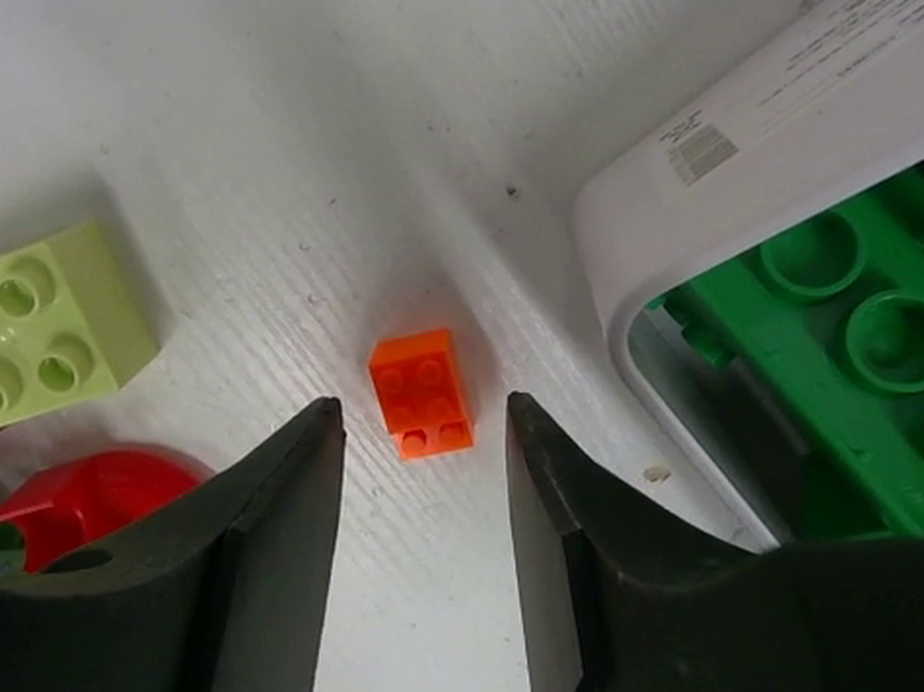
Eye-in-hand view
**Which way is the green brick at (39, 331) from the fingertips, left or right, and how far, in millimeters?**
Left 73 mm.

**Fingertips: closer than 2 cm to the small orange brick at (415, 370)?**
Yep.

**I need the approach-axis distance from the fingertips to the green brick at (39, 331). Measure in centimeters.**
1.0 cm.

